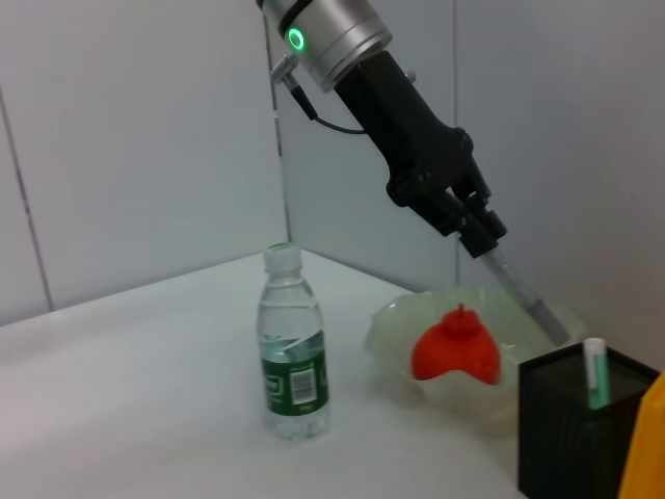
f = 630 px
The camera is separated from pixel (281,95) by 104.3 centimetres.
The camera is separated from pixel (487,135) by 72.0 centimetres.
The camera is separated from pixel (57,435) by 62.2 centimetres.
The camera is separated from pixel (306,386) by 55.7 centimetres.
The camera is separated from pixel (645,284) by 60.1 centimetres.
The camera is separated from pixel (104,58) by 89.7 centimetres.
